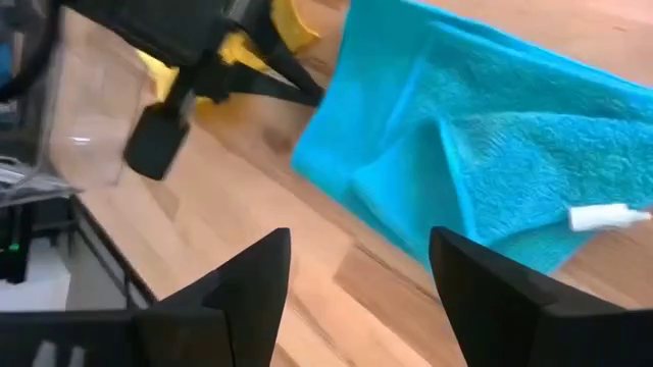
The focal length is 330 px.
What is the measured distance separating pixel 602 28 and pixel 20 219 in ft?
2.735

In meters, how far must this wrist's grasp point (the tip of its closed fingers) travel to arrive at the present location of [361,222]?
0.129

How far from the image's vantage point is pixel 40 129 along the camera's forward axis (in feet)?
1.734

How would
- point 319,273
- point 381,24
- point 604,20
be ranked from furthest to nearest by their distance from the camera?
point 319,273
point 381,24
point 604,20

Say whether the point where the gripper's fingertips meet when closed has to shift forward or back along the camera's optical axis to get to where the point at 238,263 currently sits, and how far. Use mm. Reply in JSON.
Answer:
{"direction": "back", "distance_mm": 31}

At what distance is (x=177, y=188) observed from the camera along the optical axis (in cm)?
35.1

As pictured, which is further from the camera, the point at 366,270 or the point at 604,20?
the point at 366,270

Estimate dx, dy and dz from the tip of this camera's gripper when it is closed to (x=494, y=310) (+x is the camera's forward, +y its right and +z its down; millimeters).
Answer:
(-38, 25, 9)

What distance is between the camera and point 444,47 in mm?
186

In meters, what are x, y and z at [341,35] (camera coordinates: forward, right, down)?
(0.235, 0.007, -0.106)

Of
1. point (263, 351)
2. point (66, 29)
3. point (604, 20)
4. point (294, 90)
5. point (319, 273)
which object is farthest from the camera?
point (66, 29)

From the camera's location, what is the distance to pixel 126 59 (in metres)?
0.386

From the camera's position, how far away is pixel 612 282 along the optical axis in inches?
6.45

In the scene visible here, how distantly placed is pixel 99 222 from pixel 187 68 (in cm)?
37.4

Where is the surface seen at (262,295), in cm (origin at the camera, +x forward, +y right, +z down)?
(7.6, -1.6, 2.5)

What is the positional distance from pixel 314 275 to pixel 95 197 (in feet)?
1.205

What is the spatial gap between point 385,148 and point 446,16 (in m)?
0.081

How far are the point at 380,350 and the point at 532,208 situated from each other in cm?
14.4

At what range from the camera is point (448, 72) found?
18.9 centimetres

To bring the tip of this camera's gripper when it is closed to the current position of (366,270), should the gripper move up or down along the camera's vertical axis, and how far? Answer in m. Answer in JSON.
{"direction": "down", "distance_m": 0.043}

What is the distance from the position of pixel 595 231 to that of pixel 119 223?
47.7 cm

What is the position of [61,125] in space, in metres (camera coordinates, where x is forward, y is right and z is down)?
(0.495, -0.407, -0.089)

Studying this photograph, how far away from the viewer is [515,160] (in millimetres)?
167

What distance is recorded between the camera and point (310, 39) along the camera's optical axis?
24.6cm

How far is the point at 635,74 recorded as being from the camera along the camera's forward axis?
0.155 metres

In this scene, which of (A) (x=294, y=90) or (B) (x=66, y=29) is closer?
(A) (x=294, y=90)

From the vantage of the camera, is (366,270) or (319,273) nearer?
(366,270)
